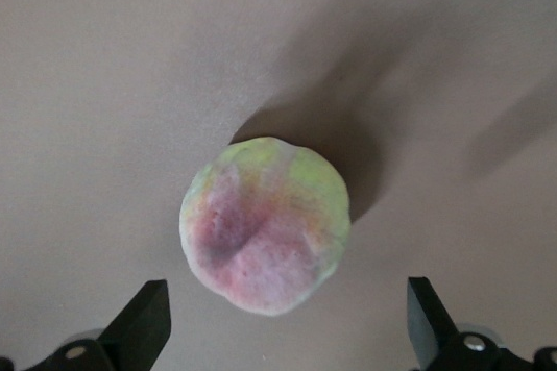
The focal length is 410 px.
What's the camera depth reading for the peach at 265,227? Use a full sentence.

The peach at 265,227 sits 15.7 centimetres from the camera.

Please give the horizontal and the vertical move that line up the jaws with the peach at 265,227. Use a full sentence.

Centering the claw on the peach at 265,227 means moving it 0.9 centimetres left and 2.6 centimetres up.

